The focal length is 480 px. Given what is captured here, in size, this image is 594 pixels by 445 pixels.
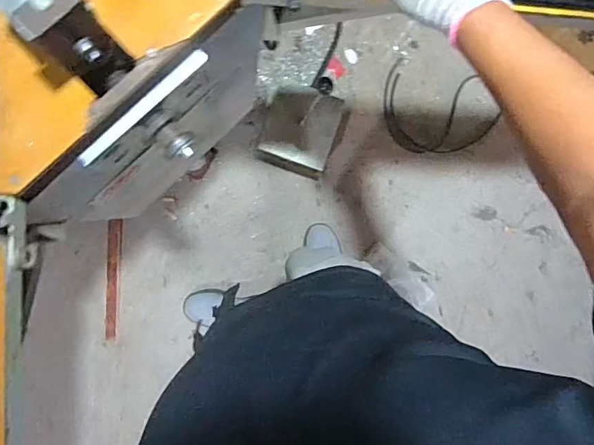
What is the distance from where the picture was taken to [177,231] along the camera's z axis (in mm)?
1447

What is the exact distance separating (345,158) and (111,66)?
983mm

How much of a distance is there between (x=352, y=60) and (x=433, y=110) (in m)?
0.305

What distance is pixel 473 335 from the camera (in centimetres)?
156.0

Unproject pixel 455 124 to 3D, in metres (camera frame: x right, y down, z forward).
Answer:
(0.511, -0.317, 1.539)

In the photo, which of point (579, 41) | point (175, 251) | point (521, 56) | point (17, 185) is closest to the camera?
point (521, 56)

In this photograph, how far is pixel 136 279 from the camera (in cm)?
144.5

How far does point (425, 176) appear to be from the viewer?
1542 millimetres

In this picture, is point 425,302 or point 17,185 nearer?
point 17,185

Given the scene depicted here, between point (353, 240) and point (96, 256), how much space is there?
2.548 feet

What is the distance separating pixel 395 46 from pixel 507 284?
0.841 metres

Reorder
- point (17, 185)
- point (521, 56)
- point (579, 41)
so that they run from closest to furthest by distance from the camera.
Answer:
point (521, 56), point (17, 185), point (579, 41)

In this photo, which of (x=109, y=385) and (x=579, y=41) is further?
(x=109, y=385)

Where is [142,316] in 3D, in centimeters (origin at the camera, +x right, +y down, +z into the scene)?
(-46.1, 28.2, 144.4)

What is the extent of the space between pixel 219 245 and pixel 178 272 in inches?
5.70

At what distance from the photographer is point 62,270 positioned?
1428 mm

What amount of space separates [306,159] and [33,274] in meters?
0.822

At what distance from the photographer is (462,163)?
1.551m

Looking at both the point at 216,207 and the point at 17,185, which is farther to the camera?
the point at 216,207

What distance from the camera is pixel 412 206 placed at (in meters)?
1.542

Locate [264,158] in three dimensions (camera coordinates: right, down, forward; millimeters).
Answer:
(-100, -198, 1480)

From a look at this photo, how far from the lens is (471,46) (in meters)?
0.465

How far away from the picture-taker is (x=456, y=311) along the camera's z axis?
1564mm
